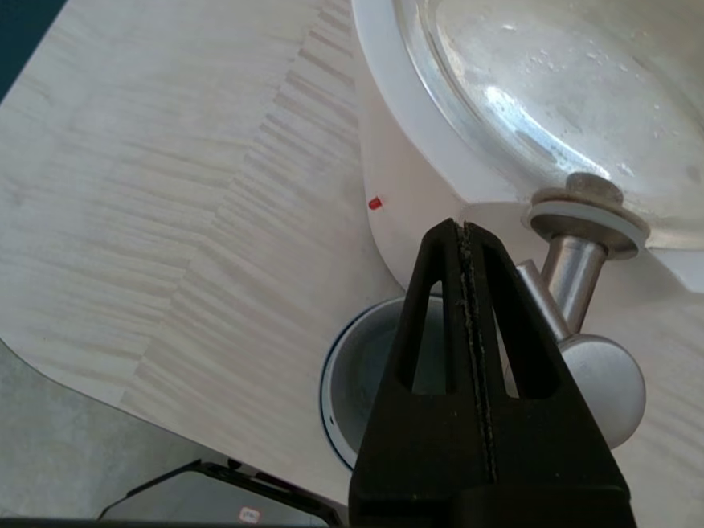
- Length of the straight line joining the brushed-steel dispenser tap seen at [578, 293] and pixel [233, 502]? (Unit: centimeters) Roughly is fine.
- 84 cm
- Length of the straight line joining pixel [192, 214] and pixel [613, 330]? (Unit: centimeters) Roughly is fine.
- 32 cm
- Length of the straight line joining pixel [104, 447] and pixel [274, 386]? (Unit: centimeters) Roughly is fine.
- 94 cm
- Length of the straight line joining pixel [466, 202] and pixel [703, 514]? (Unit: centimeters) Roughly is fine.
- 34 cm
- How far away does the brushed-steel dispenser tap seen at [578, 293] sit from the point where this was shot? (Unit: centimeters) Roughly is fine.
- 13 cm
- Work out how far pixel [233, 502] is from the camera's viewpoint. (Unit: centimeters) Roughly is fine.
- 84 cm
